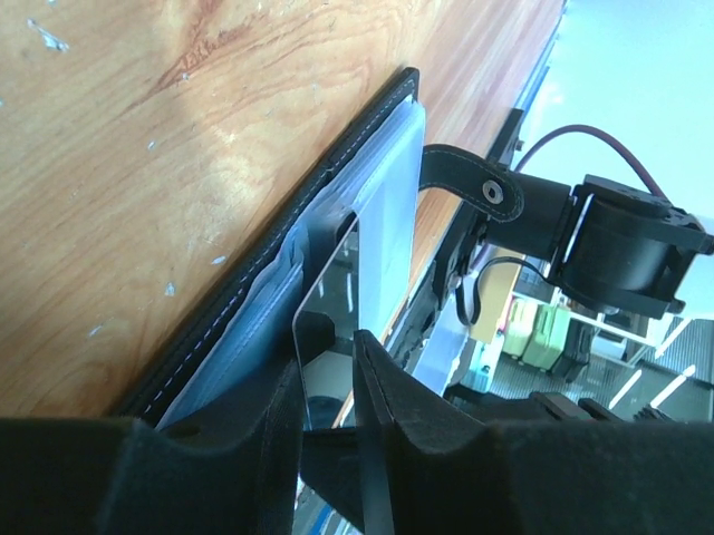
What is the distance between the camera and the spot at (30, 303), in mm?
=> Around 62 millimeters.
Hey, which is nearer the camera, the spot at (541, 201) or the spot at (541, 340)?
=> The spot at (541, 201), I think.
What depth would a depth sensor at the camera report for the spot at (606, 303), in mm?
=> 357 millimeters from the camera.
The spot at (229, 146) is further than the spot at (15, 398) by how much, in mm?
=> About 26 millimeters further away.
What depth would a depth sensor at the camera report for the spot at (652, 311), in mm?
=> That's 349 millimeters.
Measure how far the spot at (229, 146) and the spot at (652, 311) are from each other. [mm]
=> That's roughly 351 millimeters.
Let me check the distance from the spot at (15, 398) to the spot at (606, 303). [mm]
=> Roughly 371 millimeters.
What is the direct line distance between the spot at (541, 340) and the spot at (30, 303), in mm?
=> I'd say 4416 millimeters.
